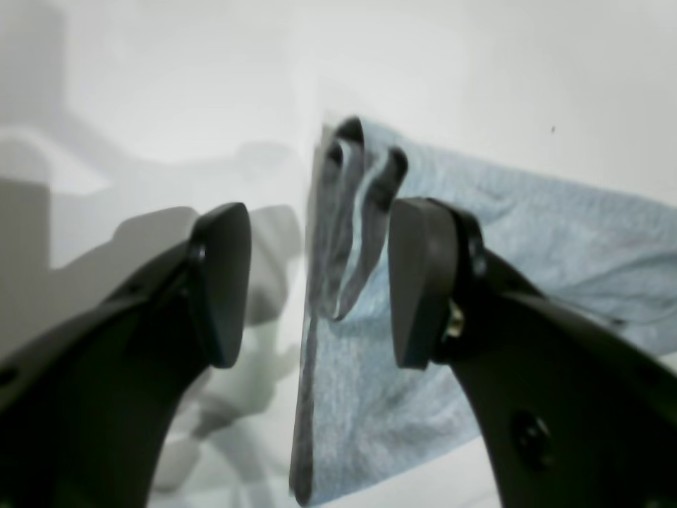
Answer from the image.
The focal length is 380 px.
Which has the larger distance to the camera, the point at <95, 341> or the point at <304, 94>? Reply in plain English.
For the point at <95, 341> versus the point at <304, 94>, the deeper object is the point at <304, 94>.

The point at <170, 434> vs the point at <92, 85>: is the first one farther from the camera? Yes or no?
yes

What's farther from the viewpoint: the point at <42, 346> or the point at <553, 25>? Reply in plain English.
From the camera's viewpoint, the farther of the point at <42, 346> and the point at <553, 25> is the point at <553, 25>.

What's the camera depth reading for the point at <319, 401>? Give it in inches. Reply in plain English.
The point at <319, 401> is at a depth of 6.9 in.

